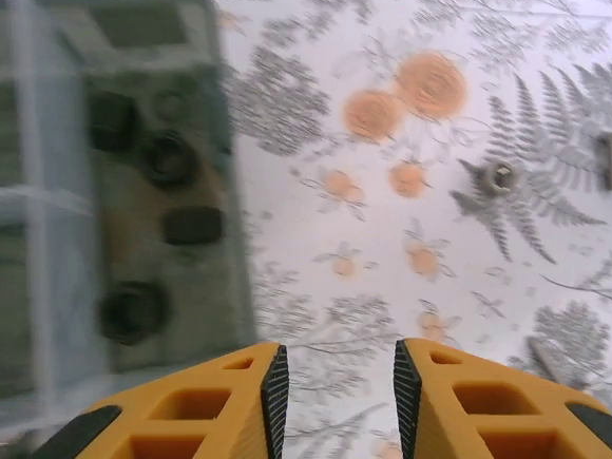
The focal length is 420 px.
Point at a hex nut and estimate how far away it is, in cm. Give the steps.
Pixel: (134, 308)
Edge pixels: (134, 281), (134, 344)
Size in the image = 344 − 281 = 63 px
Physical size ≈ 2.6 cm
Depth = focal length × physical size / size in the image = 420 × 2.6 / 63 = 17.3 cm
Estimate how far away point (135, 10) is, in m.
0.166
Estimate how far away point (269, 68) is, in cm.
21.7
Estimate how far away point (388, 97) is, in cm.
22.8
